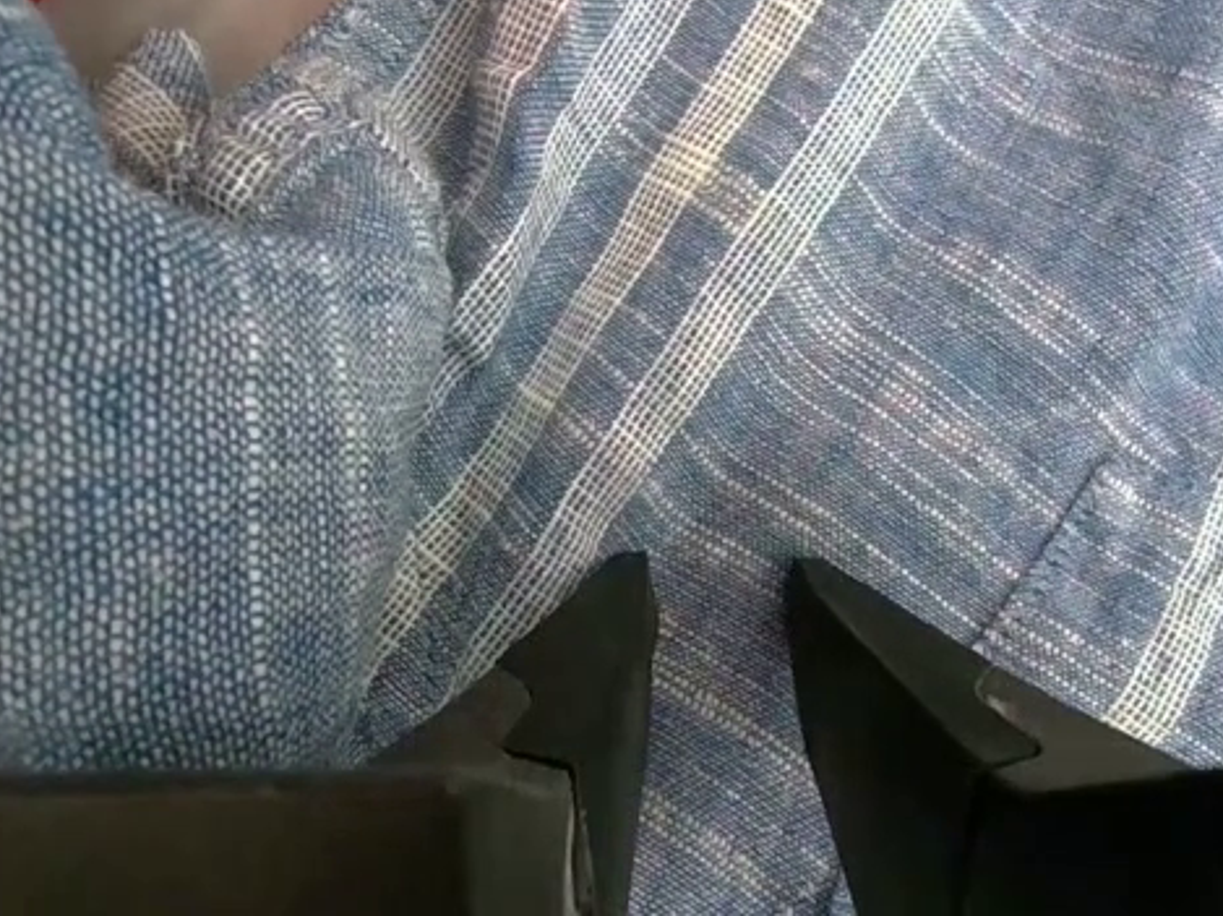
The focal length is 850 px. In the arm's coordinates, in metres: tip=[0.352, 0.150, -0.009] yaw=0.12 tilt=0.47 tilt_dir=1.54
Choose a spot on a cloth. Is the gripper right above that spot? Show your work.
Cloth: at (927, 277)
Spot straight below the gripper: (713, 602)
Offset right in the image ≈ 0.028 m
Offset up in the image ≈ 0.042 m
Image right, in the arm's axes = (cos(yaw), sin(yaw)) = (cos(0.12), sin(0.12)) = (0.993, 0.120)
Image up, in the arm's axes = (-sin(yaw), cos(yaw)) = (-0.120, 0.993)
Move = offset right × image right + offset up × image up = 0.028 × (0.993, 0.120) + 0.042 × (-0.120, 0.993) = (0.023, 0.045) m
Target = tip + move = (0.352, 0.150) + (0.023, 0.045) = (0.375, 0.195) m
Length of the move = √(0.023² + 0.045²) = 0.051 m
Lined up (within 0.02 m)? 0.051 ≥ 0.02, so no
